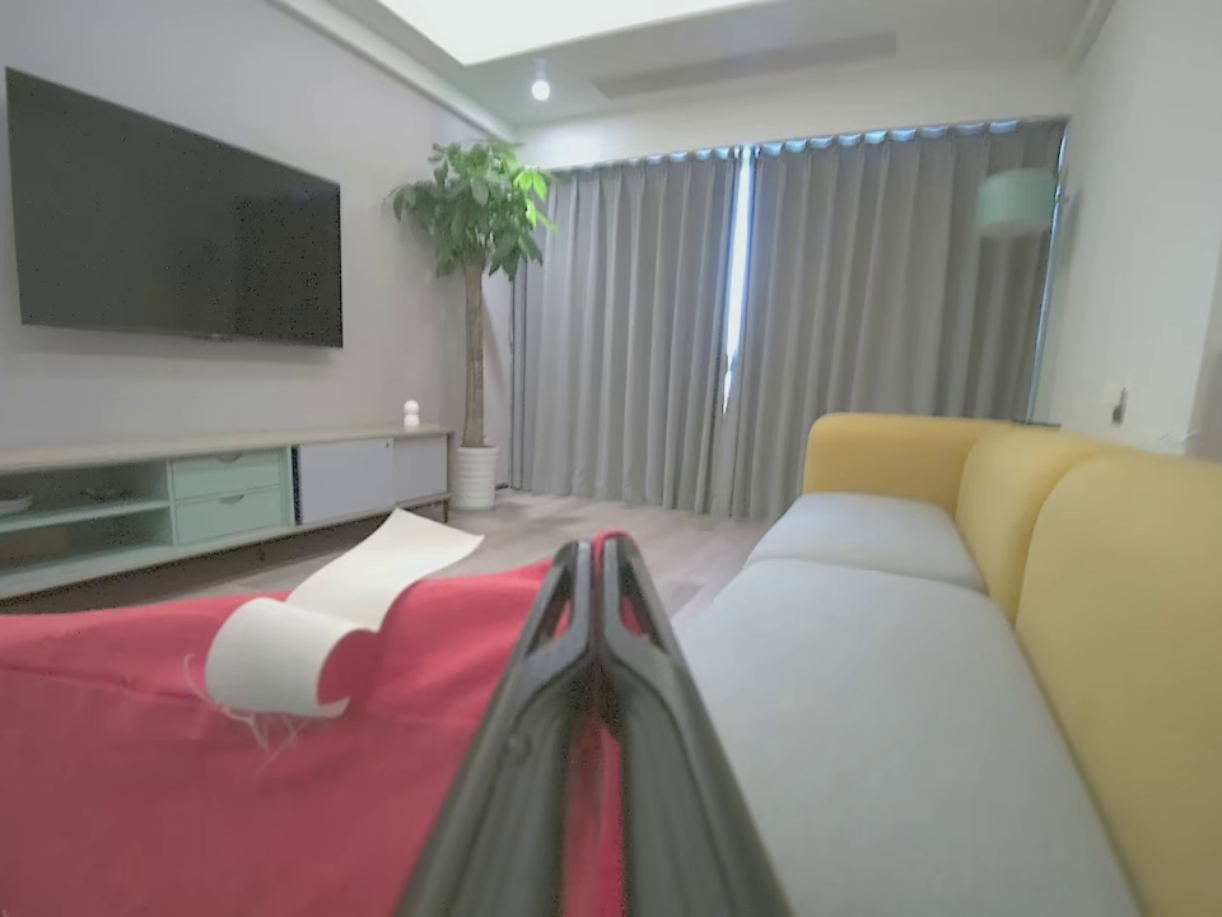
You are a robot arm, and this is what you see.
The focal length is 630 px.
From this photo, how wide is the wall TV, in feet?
~2.3 feet
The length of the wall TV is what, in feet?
~3.9 feet
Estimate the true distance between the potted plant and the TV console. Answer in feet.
~6.7 feet
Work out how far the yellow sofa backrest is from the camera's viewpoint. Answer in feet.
~1.7 feet
